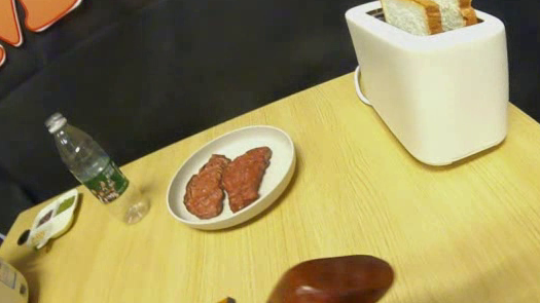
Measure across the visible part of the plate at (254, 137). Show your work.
Physical size: about 20.2 cm
Edge pixels: (168, 210), (295, 147)
Size in the image = sqrt((295 - 168)^2 + (210 - 147)^2) = 142 px
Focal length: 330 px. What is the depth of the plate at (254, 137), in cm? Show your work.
Depth = focal length * physical size / size in the image = 330 * 20.2 / 142 = 46.9 cm
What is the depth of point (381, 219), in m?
0.307
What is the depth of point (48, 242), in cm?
57.4
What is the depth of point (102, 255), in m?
0.460
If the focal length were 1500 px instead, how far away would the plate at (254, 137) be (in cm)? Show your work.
Depth = focal length * physical size / size in the image = 1500 * 20.2 / 142 = 213.4 cm
